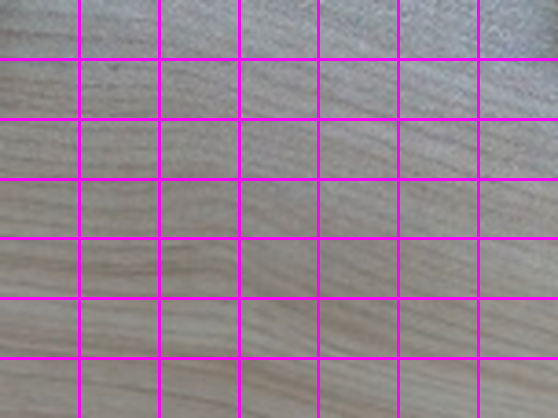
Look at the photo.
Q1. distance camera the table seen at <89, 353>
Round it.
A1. Around 13cm.

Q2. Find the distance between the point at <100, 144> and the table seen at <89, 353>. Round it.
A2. Around 4cm.

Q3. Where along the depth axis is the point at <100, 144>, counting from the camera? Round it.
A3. Around 11cm.

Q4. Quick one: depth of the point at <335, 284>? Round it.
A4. Around 12cm.

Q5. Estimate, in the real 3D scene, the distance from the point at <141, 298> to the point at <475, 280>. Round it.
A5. Around 5cm.

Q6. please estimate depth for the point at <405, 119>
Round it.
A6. Around 10cm.

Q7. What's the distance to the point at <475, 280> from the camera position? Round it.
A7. Around 12cm.

